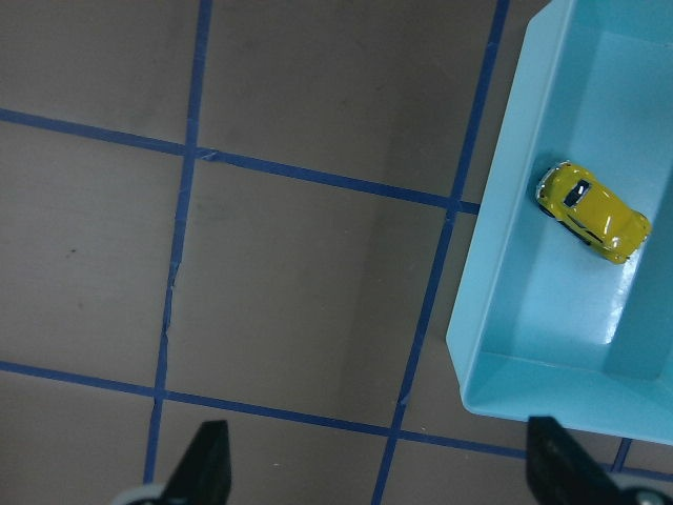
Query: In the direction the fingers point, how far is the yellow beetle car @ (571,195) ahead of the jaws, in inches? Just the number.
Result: 10.1
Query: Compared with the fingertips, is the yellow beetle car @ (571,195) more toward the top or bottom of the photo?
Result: top
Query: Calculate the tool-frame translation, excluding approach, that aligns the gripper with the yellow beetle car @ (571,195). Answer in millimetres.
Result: 181 to the right, 78 up
